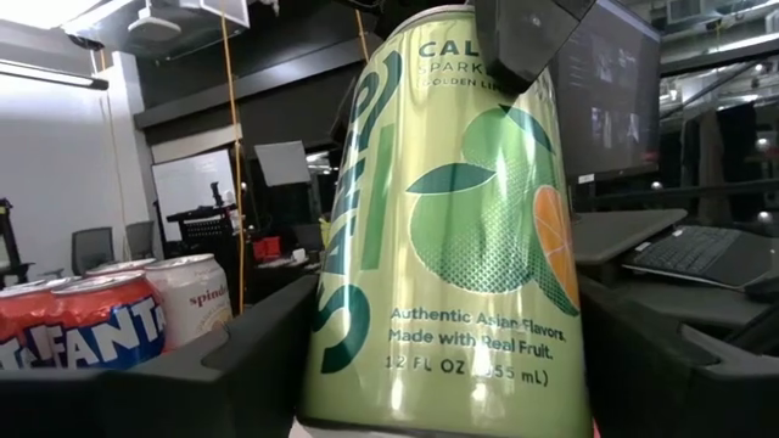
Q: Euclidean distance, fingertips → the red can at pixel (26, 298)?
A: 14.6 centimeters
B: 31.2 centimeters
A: B: 31.2 centimeters
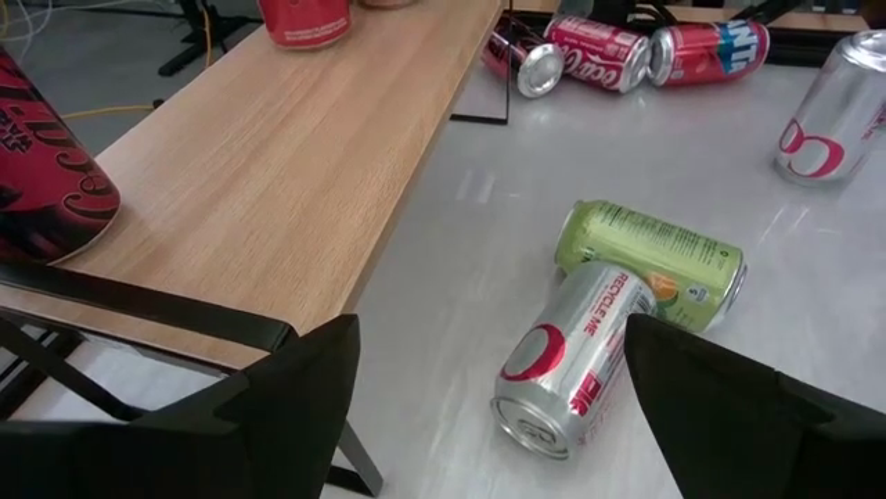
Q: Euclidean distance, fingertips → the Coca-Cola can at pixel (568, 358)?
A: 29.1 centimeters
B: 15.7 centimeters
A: B: 15.7 centimeters
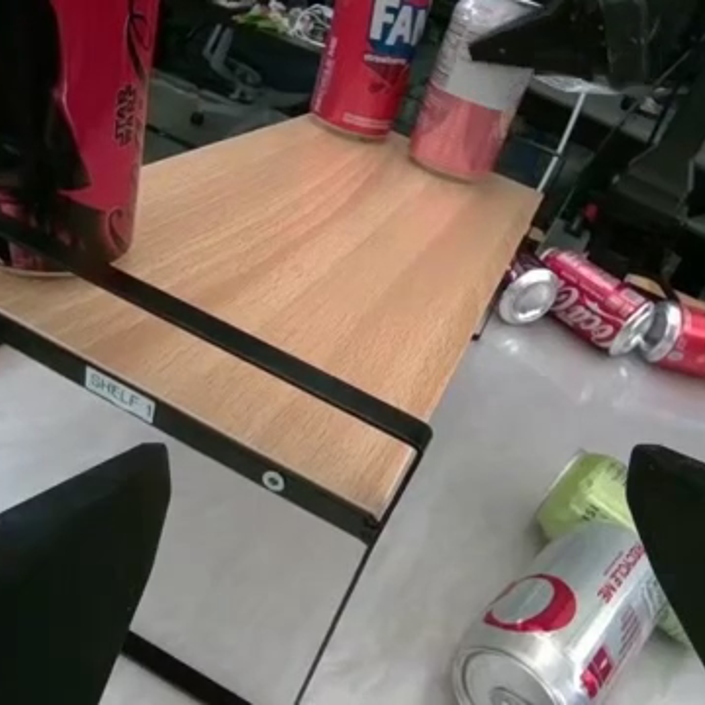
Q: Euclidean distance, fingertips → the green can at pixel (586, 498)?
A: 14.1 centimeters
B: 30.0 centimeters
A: B: 30.0 centimeters
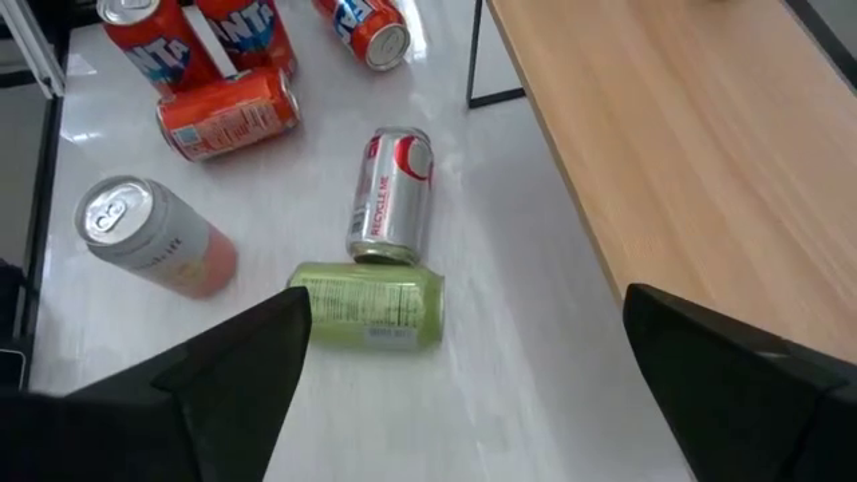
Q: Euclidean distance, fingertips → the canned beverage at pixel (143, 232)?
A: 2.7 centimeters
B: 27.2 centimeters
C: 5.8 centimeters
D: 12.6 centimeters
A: B: 27.2 centimeters
